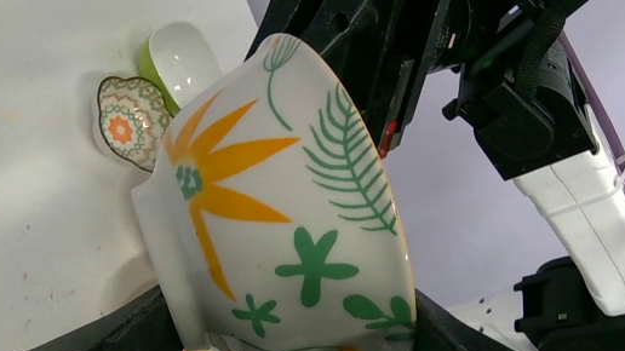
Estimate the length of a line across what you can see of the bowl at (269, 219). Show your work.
Physical size ≈ 6.4 cm
Edge pixels: (158, 275), (390, 190)
Size in the image = sqrt((390 - 158)^2 + (275 - 190)^2) = 247 px
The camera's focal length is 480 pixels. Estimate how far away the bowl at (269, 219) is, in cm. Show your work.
Depth = focal length * physical size / size in the image = 480 * 6.4 / 247 = 12.4 cm
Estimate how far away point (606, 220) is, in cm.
33.0
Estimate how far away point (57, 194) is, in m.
0.428
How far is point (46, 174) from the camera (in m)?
0.422
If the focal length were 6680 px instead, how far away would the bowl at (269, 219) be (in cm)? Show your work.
Depth = focal length * physical size / size in the image = 6680 * 6.4 / 247 = 173.1 cm
